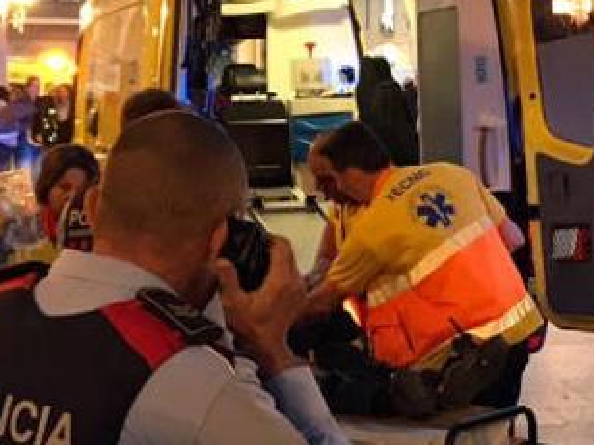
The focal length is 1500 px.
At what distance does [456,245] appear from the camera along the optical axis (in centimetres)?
477

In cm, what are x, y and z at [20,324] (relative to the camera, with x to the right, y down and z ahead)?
(-41, 15, 226)

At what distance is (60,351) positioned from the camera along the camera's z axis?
2.18 m

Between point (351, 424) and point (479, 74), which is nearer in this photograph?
point (351, 424)

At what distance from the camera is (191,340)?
2.14 meters

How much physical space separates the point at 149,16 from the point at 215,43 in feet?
12.0

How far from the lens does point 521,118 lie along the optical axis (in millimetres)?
7082

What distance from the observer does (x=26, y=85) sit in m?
22.9

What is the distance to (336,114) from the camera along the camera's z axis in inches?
437

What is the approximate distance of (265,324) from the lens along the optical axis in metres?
2.43

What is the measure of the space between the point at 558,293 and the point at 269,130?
3.49 metres

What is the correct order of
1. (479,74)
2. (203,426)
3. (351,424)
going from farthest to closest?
(479,74) → (351,424) → (203,426)

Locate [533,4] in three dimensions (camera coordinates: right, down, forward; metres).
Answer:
(1.10, -1.02, 6.98)

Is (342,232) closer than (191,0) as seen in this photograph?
Yes

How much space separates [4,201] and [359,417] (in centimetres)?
391

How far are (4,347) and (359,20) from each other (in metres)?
9.45

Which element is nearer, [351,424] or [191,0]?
[351,424]

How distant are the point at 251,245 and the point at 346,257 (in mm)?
2311

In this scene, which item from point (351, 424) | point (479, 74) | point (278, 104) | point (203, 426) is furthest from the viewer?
point (278, 104)

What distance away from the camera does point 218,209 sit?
2.34m

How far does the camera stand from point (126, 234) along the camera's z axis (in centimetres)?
231

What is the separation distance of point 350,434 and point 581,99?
2841 millimetres

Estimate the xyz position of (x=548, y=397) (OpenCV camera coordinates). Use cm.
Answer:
(148, 104, 876)
